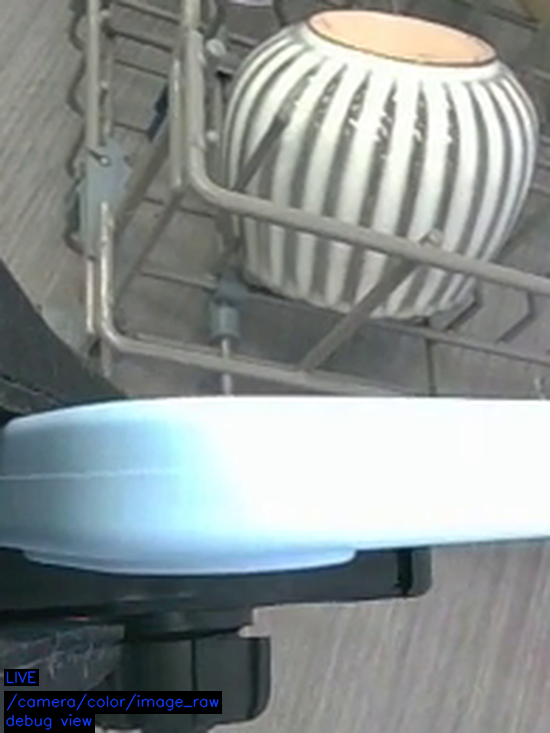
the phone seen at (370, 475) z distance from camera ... 9.2 centimeters
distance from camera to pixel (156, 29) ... 46.3 centimeters
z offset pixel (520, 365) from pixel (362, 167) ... 17.3 centimeters
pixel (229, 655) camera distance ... 15.7 centimeters
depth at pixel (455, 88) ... 34.1 centimeters
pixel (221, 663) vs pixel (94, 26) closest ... pixel (221, 663)
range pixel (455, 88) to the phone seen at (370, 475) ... 26.8 centimeters
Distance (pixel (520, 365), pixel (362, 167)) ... 20.1 centimeters
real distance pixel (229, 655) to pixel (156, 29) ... 35.4 centimeters
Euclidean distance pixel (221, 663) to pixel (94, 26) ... 26.8 centimeters
